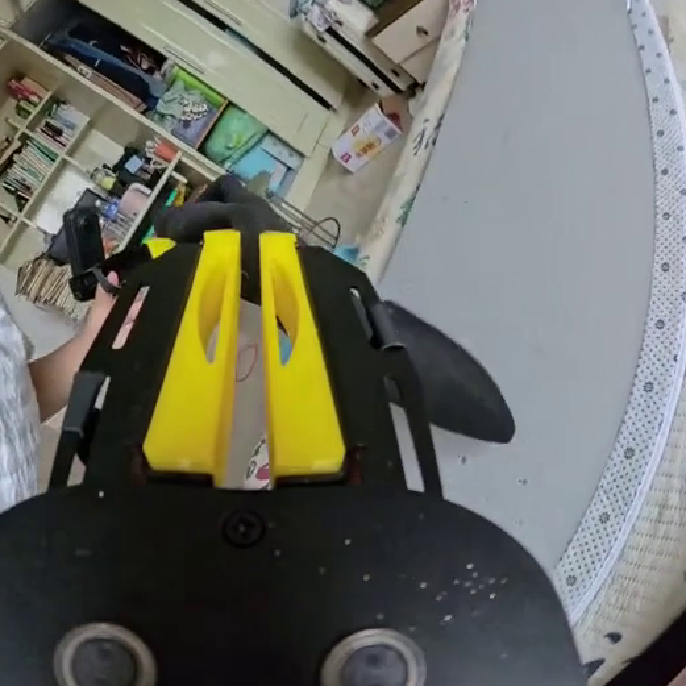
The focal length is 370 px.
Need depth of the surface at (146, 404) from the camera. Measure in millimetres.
Roughly 66 mm from the viewpoint.

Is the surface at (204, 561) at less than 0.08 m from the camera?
yes

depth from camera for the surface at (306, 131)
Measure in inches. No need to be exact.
It's roughly 81 in from the lens.

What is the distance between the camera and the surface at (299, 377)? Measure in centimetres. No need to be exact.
Depth: 8 cm.

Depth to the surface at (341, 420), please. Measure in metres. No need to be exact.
Maybe 0.07 m.

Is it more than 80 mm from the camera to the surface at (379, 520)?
no

